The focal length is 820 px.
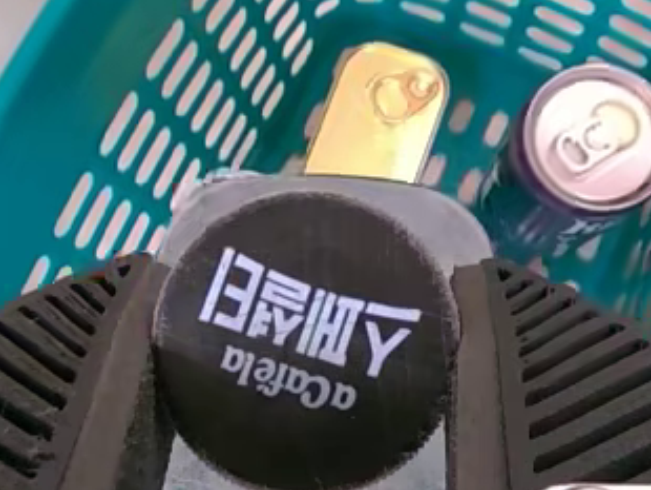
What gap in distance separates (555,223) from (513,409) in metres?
0.231

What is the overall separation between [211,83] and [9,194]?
121mm

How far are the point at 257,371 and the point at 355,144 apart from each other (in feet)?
0.988

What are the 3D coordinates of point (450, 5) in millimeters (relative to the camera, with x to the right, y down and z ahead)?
(65, -124, 417)

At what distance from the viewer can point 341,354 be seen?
0.342 feet

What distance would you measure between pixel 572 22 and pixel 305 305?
0.328 metres

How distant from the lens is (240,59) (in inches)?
14.80

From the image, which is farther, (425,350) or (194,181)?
(194,181)

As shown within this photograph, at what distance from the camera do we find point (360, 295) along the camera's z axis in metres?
0.105

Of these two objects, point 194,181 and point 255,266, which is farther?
point 194,181

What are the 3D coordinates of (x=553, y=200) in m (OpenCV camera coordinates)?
(0.082, -0.016, 0.289)

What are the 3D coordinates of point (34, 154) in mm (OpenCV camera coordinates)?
(-92, -29, 265)

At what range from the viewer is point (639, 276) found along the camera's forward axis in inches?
15.24

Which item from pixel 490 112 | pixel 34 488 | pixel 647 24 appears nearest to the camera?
pixel 34 488

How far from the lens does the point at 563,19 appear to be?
0.387 m

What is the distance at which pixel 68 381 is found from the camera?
0.100m

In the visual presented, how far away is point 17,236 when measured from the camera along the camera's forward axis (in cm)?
27.6

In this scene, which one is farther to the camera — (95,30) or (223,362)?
(95,30)

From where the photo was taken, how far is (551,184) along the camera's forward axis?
0.287 m

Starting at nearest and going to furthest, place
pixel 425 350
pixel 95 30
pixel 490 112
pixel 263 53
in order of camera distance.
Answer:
1. pixel 425 350
2. pixel 95 30
3. pixel 263 53
4. pixel 490 112

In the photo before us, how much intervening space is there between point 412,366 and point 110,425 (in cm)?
3.7

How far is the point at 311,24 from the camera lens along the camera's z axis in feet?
1.402

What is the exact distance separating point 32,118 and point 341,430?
0.187m
